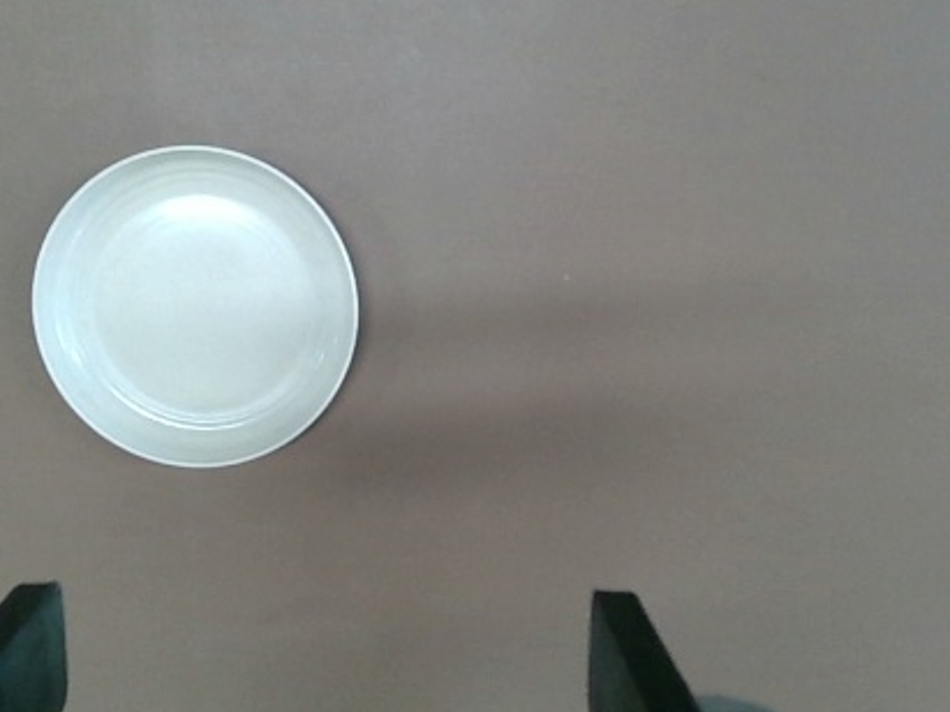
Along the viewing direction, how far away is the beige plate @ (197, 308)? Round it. Roughly 0.56 m.
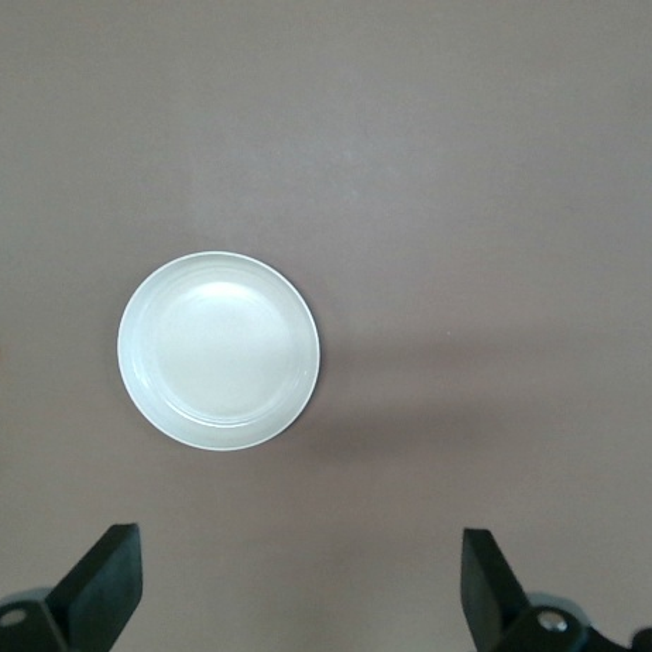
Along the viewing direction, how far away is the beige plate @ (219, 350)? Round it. Roughly 0.55 m.
